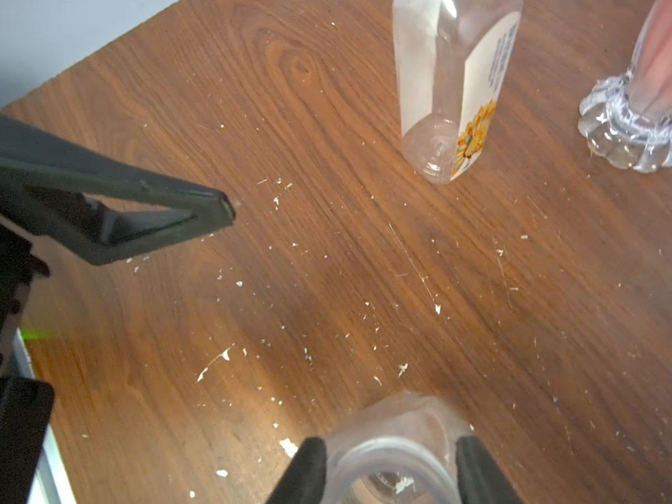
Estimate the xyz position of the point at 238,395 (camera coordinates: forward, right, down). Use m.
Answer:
(0.253, -0.071, 0.101)

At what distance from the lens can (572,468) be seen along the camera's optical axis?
0.633 feet

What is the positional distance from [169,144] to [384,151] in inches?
8.38

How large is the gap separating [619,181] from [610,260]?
0.071m

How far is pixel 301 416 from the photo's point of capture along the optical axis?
0.239m

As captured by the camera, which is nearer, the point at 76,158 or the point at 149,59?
the point at 76,158

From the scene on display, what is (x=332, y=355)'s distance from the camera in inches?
9.83

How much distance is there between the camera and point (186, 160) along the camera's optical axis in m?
0.341

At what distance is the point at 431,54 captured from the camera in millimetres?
186

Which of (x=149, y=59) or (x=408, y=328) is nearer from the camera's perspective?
(x=408, y=328)

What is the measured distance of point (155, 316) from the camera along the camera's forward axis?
0.288 m

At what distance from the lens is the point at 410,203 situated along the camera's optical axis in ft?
0.931

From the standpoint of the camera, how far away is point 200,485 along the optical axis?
0.236 m

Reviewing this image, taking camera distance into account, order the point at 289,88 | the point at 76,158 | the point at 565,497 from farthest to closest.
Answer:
1. the point at 289,88
2. the point at 565,497
3. the point at 76,158

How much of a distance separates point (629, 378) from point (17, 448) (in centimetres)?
32.6

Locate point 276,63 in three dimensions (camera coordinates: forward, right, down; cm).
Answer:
(36.9, -5.9, -18.5)

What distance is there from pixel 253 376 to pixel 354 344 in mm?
80
